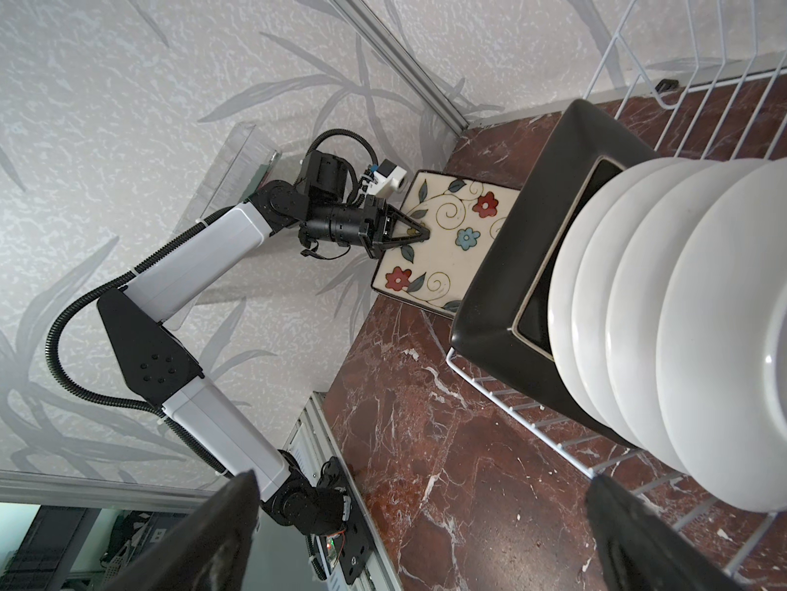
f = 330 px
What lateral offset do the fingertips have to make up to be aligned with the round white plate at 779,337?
183 mm right
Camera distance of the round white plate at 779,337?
166 mm
